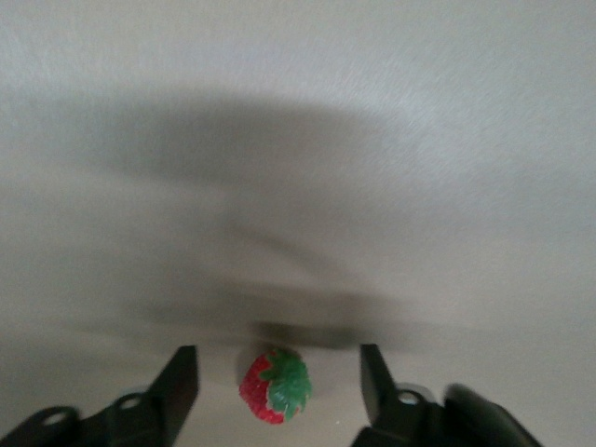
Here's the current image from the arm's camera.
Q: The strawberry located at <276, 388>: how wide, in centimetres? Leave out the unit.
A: 3.1
